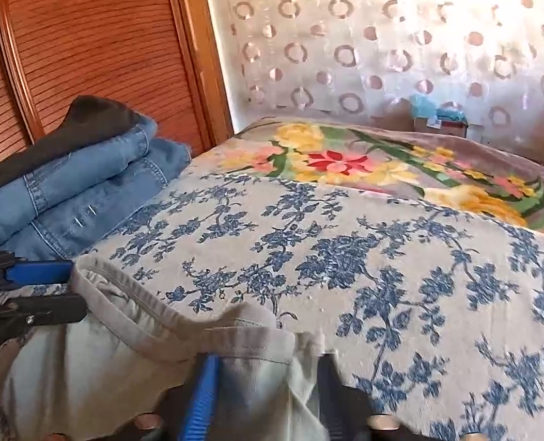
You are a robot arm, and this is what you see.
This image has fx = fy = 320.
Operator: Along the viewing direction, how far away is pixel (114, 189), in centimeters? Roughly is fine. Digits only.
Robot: 32
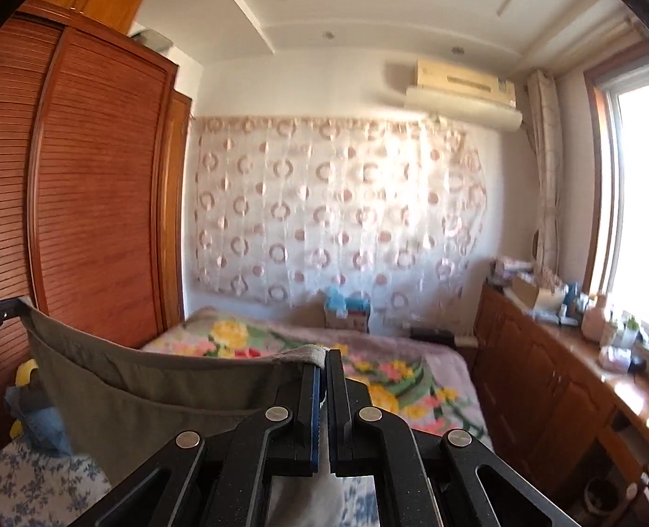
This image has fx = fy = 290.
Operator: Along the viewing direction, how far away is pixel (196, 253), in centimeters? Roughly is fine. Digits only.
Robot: 230
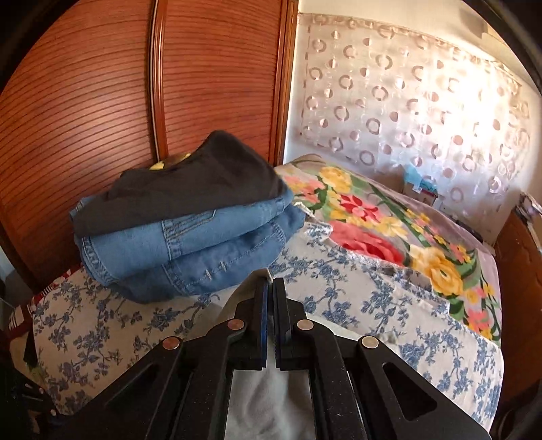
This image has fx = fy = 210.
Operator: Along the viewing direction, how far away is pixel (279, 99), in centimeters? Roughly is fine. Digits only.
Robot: 103
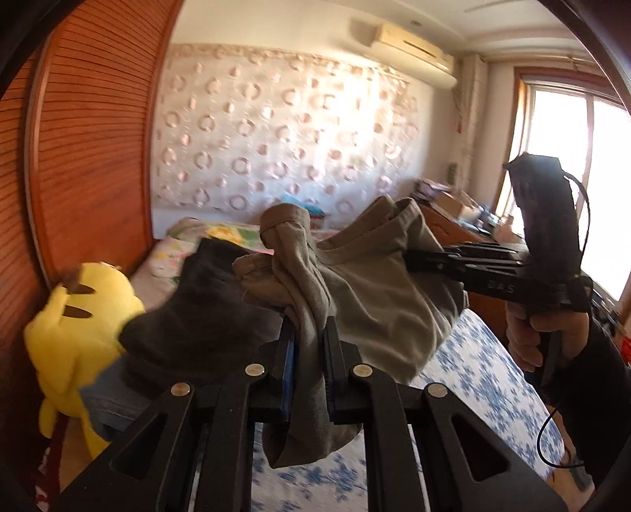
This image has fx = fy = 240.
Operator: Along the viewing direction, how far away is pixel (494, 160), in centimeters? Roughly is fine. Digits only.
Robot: 155
